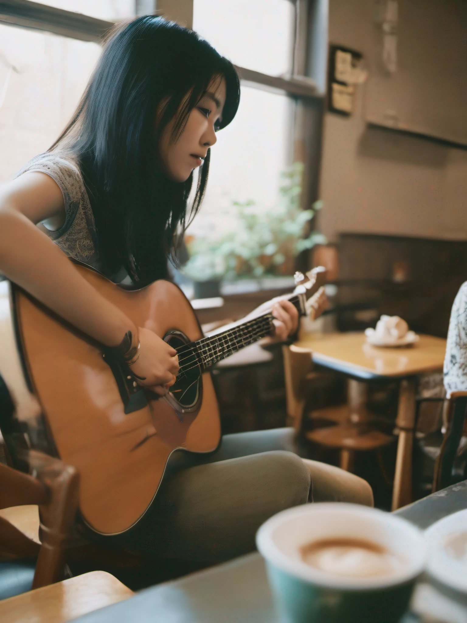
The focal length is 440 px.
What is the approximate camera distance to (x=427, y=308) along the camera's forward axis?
158cm

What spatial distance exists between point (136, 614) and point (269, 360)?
3.94 feet

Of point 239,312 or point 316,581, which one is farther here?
point 239,312

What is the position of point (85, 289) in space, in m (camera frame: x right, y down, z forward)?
(-0.22, -0.03, 0.65)

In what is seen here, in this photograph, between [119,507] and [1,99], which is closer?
[119,507]

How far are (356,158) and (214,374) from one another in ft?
3.08

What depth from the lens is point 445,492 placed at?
19.8 inches

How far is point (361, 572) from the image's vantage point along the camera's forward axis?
28cm

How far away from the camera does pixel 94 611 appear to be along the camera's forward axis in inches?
12.4

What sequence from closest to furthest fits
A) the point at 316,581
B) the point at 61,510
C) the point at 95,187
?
1. the point at 316,581
2. the point at 61,510
3. the point at 95,187

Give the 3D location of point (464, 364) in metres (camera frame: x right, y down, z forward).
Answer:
(0.55, 0.13, 1.04)

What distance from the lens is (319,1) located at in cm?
138

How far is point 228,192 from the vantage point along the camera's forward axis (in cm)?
150

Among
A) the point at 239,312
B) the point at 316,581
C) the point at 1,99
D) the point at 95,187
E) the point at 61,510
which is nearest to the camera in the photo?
the point at 316,581

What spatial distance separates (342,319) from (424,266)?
36cm

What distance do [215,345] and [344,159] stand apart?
1.05 meters

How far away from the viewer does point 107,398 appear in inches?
26.2

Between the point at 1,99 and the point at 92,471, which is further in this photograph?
the point at 1,99

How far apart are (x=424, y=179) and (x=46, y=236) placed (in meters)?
1.40

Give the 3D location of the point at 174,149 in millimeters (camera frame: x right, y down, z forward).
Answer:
(-105, -291, 784)

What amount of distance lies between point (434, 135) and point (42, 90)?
126cm

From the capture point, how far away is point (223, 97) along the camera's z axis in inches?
32.4

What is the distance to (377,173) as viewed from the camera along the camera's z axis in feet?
5.31
